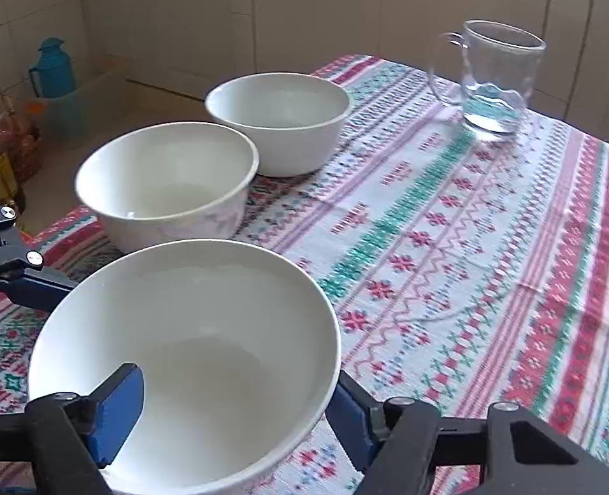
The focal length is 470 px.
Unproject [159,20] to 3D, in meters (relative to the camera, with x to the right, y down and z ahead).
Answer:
(-0.450, -0.753, 1.379)

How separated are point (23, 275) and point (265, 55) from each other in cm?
121.7

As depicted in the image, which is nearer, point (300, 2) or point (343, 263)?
point (343, 263)

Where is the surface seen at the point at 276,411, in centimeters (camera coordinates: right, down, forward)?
(-0.9, 5.6, 15.6)

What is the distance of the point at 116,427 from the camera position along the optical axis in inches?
4.19

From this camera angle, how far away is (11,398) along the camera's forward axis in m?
0.203

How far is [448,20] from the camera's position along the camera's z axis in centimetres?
91.5

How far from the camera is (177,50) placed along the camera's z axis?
141.7cm

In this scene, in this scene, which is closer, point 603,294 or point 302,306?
point 302,306

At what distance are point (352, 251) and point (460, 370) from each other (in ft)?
0.337

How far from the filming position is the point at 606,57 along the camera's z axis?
29.55 inches

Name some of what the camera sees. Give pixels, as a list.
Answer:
- glass mug (492, 79)

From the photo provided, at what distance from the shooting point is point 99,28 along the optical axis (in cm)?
156.4

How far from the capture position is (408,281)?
280 millimetres

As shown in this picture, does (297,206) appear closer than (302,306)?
No

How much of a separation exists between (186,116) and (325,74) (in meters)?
1.149

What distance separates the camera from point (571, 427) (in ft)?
0.665

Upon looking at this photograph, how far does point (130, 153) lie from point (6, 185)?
0.991 metres
